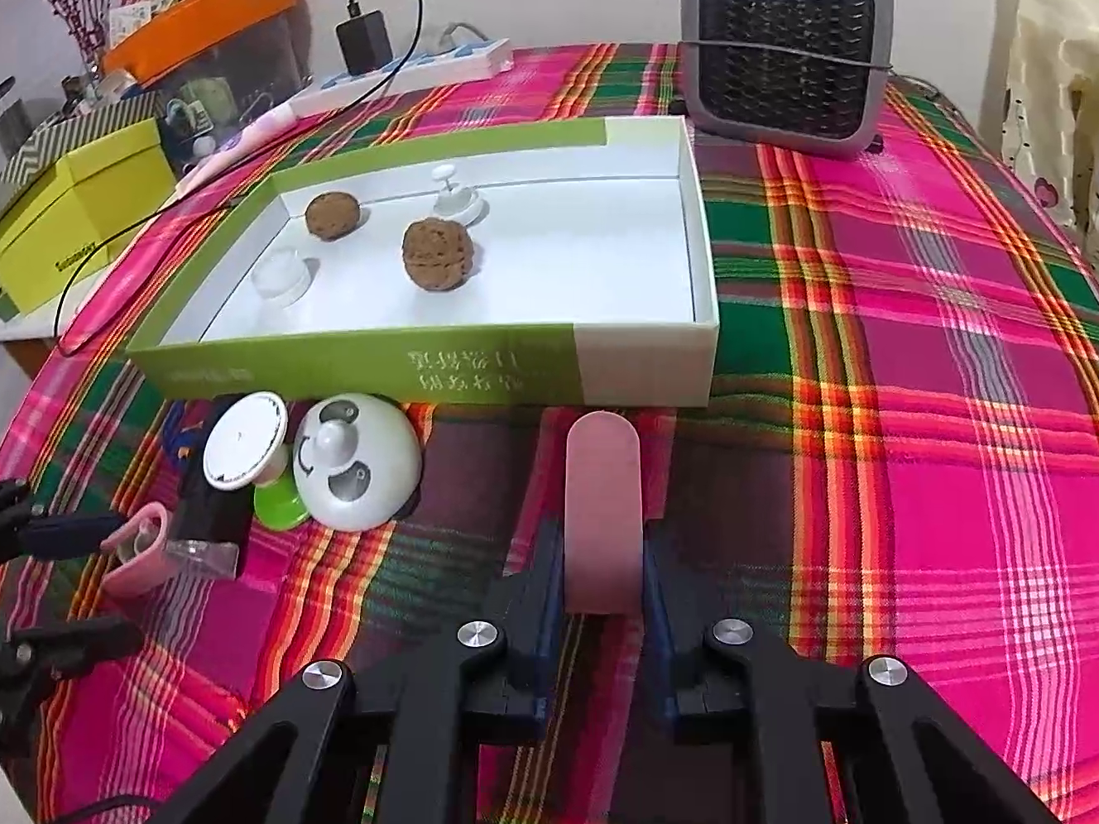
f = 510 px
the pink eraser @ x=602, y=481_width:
17 mm
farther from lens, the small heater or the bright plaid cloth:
The small heater
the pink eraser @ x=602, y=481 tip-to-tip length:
47 mm
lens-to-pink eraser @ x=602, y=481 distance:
115 mm
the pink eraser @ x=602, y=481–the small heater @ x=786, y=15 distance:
250 mm
